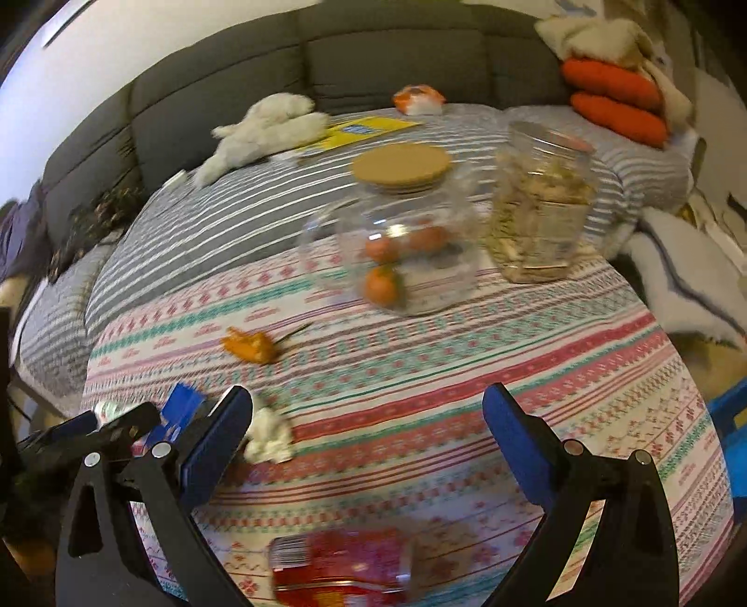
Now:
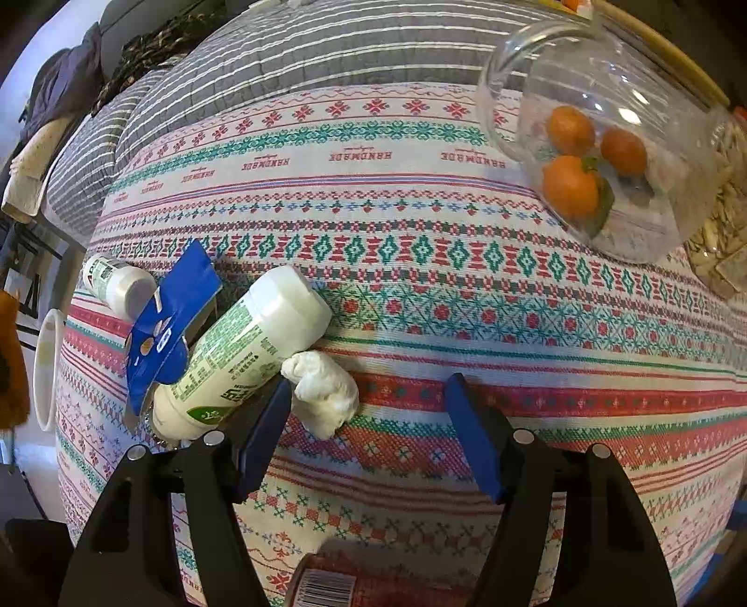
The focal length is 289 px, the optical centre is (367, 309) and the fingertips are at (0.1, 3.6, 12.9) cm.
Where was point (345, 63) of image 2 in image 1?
[242, 246]
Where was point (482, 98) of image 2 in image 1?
[327, 251]
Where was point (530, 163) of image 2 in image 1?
[358, 283]
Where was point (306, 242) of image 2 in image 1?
[243, 372]
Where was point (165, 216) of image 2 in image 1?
[148, 373]
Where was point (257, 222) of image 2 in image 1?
[212, 367]
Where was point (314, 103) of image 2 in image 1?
[229, 283]
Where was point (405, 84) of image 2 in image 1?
[279, 255]
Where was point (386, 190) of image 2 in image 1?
[280, 331]
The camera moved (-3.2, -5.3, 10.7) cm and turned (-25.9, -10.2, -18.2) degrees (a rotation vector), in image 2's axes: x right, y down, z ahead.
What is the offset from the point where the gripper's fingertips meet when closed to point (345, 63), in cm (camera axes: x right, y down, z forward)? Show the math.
Match in image 1: (242, 246)
Lens distortion: too large to triangulate
Depth by eye ≈ 17.7 cm
Right of the camera ≈ -1.8 cm
Down from the camera ≈ -20.8 cm
Offset = (right, down, depth) - fingertips = (-1.8, -20.8, 17.7) - (0.1, 3.6, 12.9) = (-1.9, -24.4, 4.8) cm
Is that point where the fingertips would close? no
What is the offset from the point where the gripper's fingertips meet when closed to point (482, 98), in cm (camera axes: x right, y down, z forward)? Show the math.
Match in image 1: (327, 251)
Lens distortion: too large to triangulate
Depth by eye ≈ 16.1 cm
Right of the camera ≈ 8.6 cm
Down from the camera ≈ -15.9 cm
Offset = (right, down, depth) - fingertips = (8.6, -15.9, 16.1) - (0.1, 3.6, 12.9) = (8.5, -19.5, 3.2) cm
Is that point where the fingertips would close? no
